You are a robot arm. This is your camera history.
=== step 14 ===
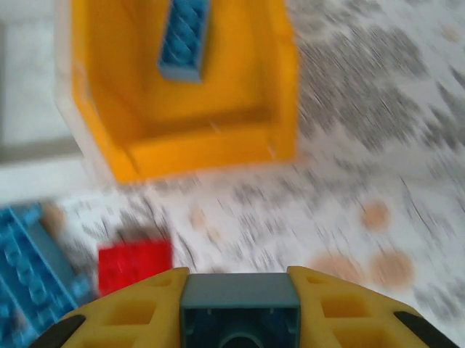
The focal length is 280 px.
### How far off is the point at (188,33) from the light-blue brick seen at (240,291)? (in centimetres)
20.1

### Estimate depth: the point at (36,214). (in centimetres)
20.0

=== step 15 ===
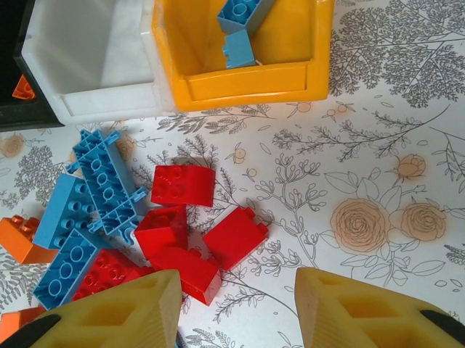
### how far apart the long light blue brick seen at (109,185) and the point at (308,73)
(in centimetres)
18.8

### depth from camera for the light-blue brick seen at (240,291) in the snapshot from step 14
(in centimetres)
7.7

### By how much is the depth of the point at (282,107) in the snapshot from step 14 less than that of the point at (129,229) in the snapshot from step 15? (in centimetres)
7.3

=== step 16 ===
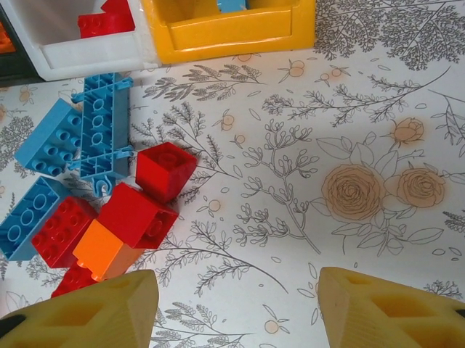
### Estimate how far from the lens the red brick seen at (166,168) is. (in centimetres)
19.9

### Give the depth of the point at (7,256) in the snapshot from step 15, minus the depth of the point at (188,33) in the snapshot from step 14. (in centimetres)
6.4

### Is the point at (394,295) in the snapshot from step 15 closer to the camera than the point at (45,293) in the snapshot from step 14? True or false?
True

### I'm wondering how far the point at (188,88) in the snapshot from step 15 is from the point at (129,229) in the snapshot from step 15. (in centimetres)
12.6

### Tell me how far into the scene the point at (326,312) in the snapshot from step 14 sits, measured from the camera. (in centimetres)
6.5

